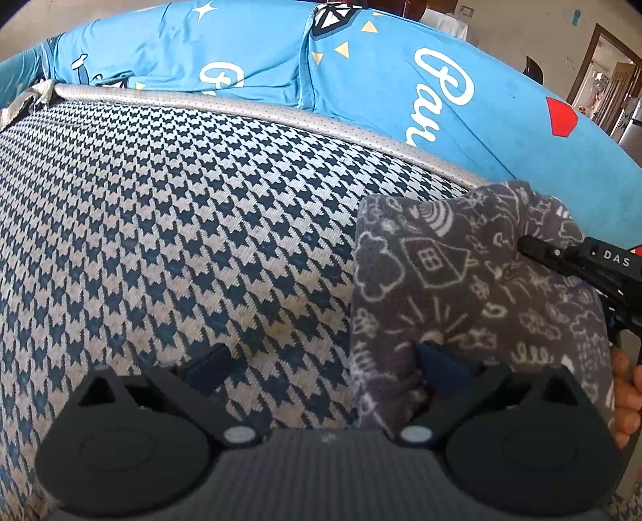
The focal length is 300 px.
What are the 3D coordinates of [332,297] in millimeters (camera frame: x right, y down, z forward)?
(3, 14, 191)

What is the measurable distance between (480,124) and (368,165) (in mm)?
160

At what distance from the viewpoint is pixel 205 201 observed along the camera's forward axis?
222mm

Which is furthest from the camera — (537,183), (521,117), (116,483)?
(537,183)

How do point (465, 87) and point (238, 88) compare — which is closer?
point (465, 87)

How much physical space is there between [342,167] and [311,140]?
2.40 inches

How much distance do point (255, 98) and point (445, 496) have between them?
0.423m

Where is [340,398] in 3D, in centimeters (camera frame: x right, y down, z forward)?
(0.7, 6.6, 15.2)

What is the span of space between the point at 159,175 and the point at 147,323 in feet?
0.500

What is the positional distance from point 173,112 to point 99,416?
394mm

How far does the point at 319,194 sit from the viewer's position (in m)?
0.247

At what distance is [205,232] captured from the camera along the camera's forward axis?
204 millimetres

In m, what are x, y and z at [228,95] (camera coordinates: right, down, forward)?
(-0.137, -0.249, 0.341)

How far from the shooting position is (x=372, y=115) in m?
0.323

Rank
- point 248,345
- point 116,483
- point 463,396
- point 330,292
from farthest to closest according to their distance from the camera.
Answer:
point 330,292
point 248,345
point 463,396
point 116,483

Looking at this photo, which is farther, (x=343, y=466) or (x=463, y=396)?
(x=463, y=396)

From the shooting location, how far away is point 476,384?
0.243 feet

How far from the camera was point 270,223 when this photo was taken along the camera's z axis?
0.218 m

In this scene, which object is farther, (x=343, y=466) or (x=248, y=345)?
(x=248, y=345)

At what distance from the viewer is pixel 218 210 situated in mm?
219

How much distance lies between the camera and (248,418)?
13.4cm

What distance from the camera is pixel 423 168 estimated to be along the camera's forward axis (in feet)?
1.040

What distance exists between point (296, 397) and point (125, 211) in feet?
0.652
